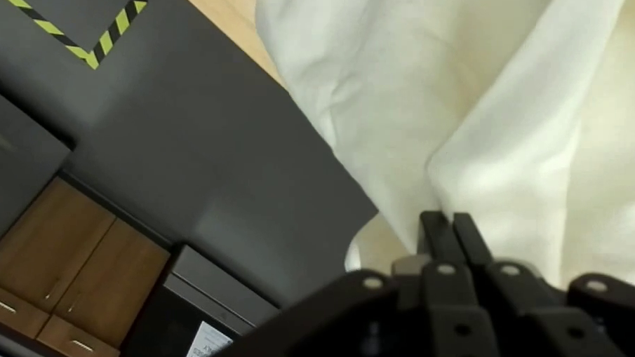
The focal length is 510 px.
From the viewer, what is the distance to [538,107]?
0.152 meters

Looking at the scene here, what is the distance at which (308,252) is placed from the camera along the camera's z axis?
2.757 m

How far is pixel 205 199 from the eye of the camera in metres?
2.632

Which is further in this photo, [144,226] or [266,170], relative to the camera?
[144,226]

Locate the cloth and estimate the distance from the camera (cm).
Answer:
(518, 93), 15.2 cm

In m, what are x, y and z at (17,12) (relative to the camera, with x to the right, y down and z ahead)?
(-1.135, -0.632, 2.075)

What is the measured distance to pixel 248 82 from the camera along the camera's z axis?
2076mm

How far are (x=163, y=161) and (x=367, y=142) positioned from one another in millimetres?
2454

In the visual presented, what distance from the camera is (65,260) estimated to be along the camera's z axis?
240.4cm

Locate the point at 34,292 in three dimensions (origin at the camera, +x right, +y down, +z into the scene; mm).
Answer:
(-1180, 482, 2247)

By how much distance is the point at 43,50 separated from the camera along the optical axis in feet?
7.140

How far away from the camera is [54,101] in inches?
93.16

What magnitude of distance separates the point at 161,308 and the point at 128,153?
2.613 feet

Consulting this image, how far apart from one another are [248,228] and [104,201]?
2.465 feet

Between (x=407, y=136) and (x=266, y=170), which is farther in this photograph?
(x=266, y=170)

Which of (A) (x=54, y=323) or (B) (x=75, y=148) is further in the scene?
(B) (x=75, y=148)

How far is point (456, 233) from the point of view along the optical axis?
0.482ft

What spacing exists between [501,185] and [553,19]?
52mm
